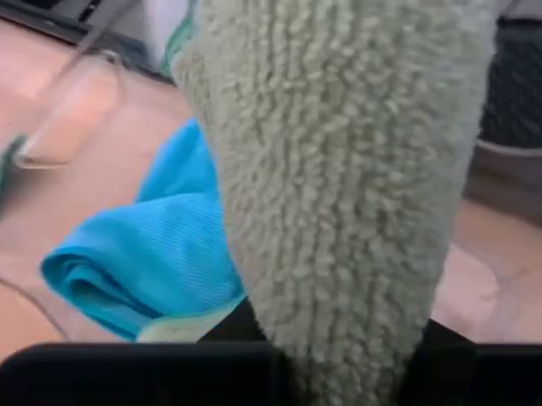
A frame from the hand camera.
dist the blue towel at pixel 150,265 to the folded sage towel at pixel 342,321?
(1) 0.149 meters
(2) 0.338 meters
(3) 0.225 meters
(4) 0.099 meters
(1)
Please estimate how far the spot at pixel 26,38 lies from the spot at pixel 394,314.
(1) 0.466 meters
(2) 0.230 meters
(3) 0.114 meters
(1)
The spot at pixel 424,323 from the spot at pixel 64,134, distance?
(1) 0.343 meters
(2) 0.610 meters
(1)
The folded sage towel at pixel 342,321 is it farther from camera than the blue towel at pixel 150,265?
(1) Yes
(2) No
(2)
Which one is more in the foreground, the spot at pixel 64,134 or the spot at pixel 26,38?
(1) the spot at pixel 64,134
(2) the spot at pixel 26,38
(1)
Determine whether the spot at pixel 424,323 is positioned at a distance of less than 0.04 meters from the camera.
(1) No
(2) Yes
(1)
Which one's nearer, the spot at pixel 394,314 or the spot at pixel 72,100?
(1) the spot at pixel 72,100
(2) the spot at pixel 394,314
(2)
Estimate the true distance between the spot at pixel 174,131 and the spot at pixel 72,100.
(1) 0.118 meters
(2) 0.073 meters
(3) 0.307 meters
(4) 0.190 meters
(1)
